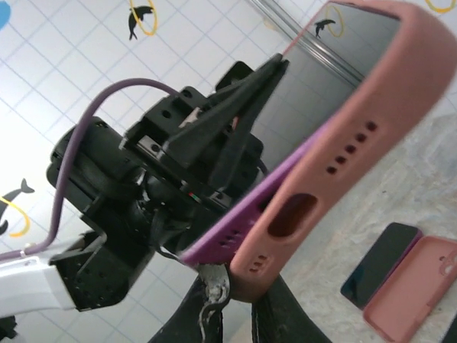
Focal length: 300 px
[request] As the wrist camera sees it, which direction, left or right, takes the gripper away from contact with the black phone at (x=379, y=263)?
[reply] left
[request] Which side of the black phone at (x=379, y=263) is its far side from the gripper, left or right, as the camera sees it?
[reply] right
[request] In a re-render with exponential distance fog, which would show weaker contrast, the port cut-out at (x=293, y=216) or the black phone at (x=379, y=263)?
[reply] the black phone
